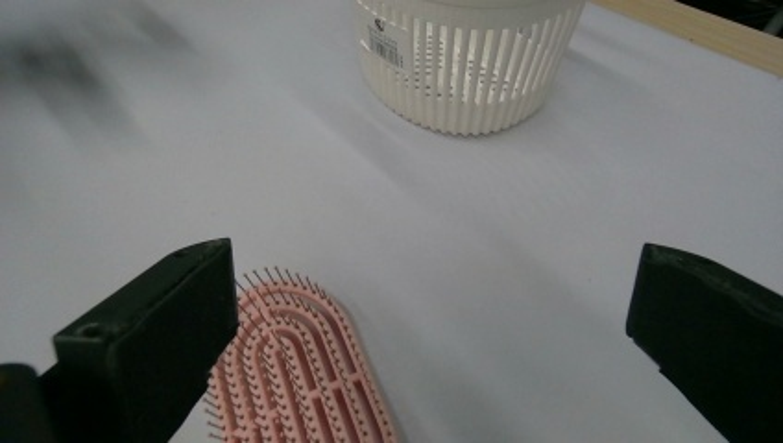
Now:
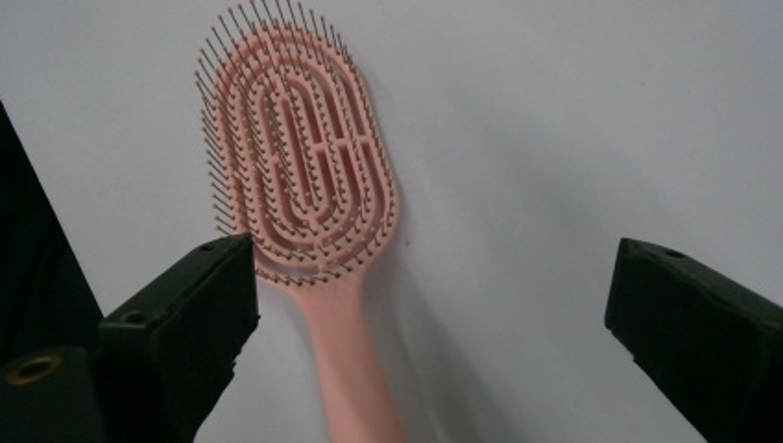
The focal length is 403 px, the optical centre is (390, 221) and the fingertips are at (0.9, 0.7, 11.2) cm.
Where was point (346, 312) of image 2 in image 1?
out of view
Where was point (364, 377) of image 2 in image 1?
out of view
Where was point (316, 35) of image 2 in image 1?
[302, 286]
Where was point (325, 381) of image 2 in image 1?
out of view
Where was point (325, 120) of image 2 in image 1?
[317, 366]
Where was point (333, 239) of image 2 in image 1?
out of view
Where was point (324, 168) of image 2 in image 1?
[321, 417]
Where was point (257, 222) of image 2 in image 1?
out of view
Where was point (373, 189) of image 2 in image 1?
[371, 431]
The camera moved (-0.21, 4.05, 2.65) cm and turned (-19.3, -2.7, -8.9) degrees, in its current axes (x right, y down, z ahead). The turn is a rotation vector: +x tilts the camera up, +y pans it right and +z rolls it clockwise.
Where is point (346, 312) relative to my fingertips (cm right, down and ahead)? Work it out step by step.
Same point in image 1: out of view, so can't triangulate
Depth ≈ 15.0 cm
Right of the camera = (x - centre x) × depth / focal length = (346 - 390) × 15.0 / 403 = -1.6 cm
Down from the camera = (y - centre y) × depth / focal length = (312 - 221) × 15.0 / 403 = 3.4 cm
From the fingertips = (right, down, depth) - fingertips = (-1.6, 3.4, 15.0) - (0.9, 0.7, 11.2) = (-2.5, 2.7, 3.8) cm
Is that point where the fingertips would close? no
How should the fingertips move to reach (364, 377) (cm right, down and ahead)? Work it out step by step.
Same point in image 1: out of view, so can't triangulate
Depth ≈ 14.5 cm
Right of the camera = (x - centre x) × depth / focal length = (364 - 390) × 14.5 / 403 = -0.9 cm
Down from the camera = (y - centre y) × depth / focal length = (377 - 221) × 14.5 / 403 = 5.6 cm
From the fingertips = (right, down, depth) - fingertips = (-0.9, 5.6, 14.5) - (0.9, 0.7, 11.2) = (-1.8, 4.9, 3.3) cm
Is that point where the fingertips would close? no
